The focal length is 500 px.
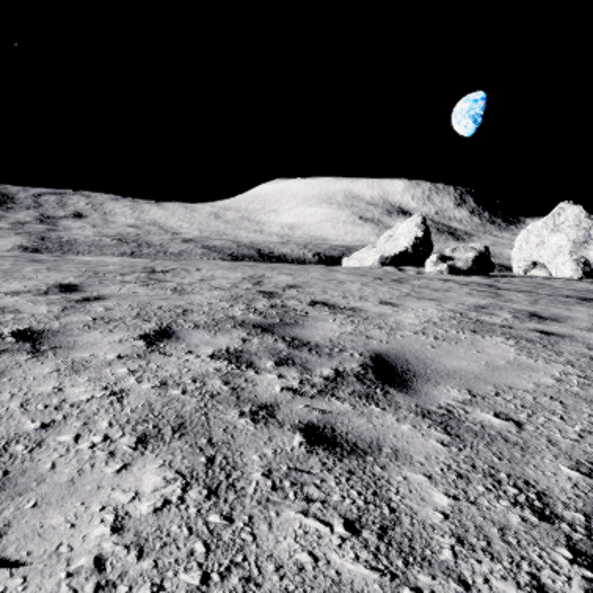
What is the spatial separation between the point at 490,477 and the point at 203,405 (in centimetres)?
141

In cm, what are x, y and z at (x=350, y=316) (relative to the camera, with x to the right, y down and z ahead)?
(63, 20, 626)

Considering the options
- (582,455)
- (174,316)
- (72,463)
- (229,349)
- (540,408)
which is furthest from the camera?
(174,316)

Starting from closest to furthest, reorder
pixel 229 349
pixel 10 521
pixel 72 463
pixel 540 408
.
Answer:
pixel 10 521
pixel 72 463
pixel 540 408
pixel 229 349

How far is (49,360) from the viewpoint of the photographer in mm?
3421

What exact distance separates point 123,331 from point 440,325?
3.45 m

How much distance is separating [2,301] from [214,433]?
14.2 feet

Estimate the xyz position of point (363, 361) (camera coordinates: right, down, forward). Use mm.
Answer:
(494, 468, 4031)

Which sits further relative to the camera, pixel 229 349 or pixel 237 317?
pixel 237 317

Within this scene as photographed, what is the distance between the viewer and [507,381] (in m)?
3.73

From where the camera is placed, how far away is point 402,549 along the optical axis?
5.79 ft

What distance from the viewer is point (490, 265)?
20354mm

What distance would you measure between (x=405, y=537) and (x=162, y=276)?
9224 millimetres

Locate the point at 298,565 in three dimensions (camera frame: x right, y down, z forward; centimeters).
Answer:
(0, 78, 165)

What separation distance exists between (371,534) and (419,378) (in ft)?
6.28

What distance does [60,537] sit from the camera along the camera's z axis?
166cm

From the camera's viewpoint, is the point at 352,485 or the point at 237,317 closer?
the point at 352,485

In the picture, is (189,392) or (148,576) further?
(189,392)

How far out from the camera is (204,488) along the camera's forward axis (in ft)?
6.55

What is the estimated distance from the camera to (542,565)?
1.75m

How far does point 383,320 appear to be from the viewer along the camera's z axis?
6.03m

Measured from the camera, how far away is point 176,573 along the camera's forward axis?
61.5 inches

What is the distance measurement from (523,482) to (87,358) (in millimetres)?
2698
